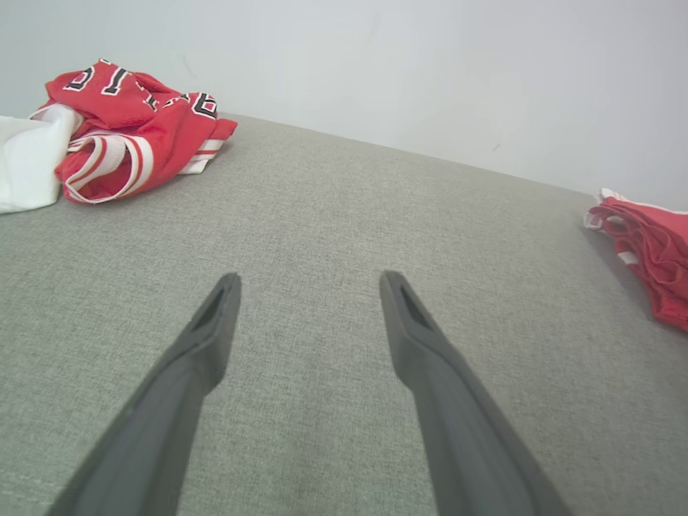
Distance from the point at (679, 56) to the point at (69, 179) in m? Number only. 0.842
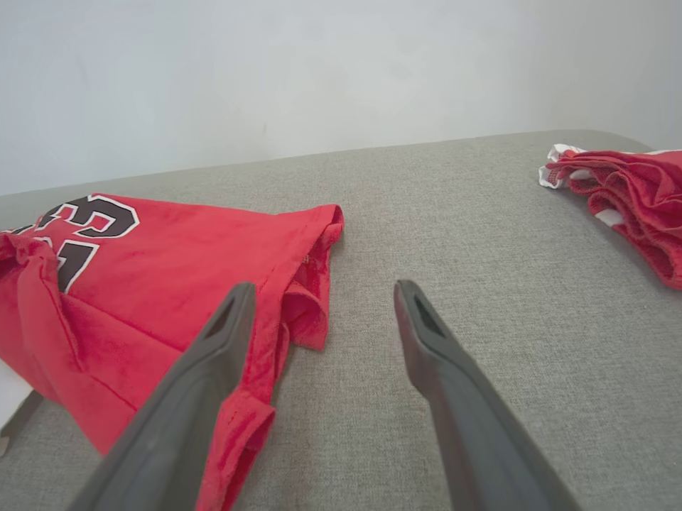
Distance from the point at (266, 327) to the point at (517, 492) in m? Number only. 0.128
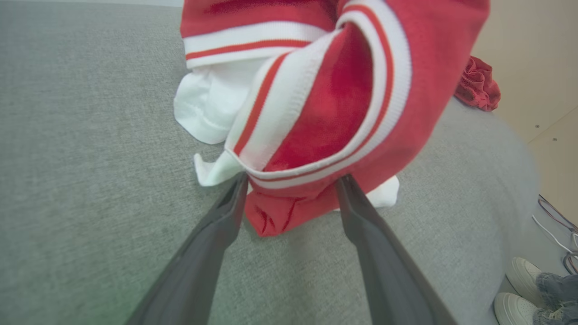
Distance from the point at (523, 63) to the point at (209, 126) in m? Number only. 1.186
